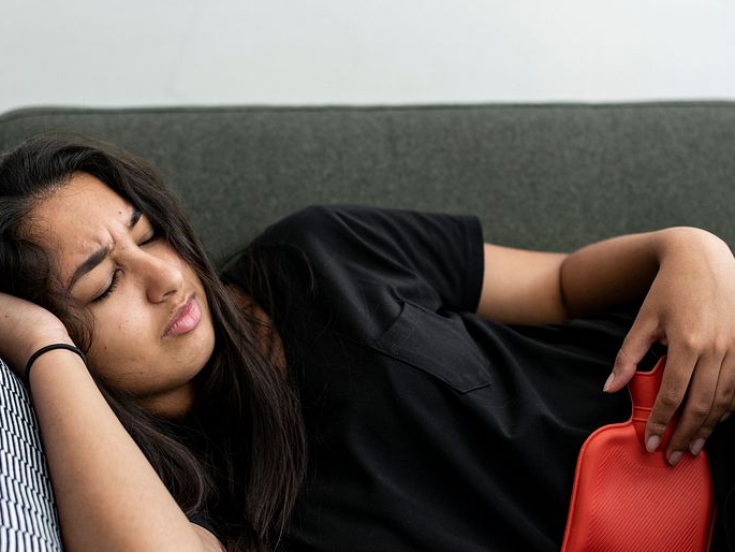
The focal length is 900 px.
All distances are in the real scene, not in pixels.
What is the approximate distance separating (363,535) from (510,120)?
725 mm

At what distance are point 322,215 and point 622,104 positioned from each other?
564 mm

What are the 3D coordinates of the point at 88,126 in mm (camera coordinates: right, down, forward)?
(-441, -237, 1400)

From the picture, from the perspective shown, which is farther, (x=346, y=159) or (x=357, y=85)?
(x=357, y=85)

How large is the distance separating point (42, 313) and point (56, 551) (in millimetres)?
288

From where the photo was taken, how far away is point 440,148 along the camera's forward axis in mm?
1425

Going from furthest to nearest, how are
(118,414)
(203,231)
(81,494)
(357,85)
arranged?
(357,85) > (203,231) > (118,414) > (81,494)

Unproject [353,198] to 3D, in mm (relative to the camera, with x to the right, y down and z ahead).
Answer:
(-22, -120, 1395)

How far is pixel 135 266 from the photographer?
3.36ft

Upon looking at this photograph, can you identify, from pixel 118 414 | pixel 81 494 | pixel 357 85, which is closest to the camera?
pixel 81 494

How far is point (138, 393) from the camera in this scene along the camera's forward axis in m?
1.08

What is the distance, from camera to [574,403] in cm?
114

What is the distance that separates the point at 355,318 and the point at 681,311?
387 millimetres

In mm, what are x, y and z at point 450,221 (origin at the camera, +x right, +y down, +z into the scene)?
(117, -77, 1293)

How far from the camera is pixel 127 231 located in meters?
1.05

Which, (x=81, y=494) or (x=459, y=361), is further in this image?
(x=459, y=361)

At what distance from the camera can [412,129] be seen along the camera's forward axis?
143 cm

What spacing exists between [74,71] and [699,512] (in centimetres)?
132

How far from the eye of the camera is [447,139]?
1.43 metres

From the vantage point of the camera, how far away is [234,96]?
68.5 inches

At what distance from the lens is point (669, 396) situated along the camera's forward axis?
3.44ft

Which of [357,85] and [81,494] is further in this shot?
[357,85]

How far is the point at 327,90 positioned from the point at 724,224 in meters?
0.77
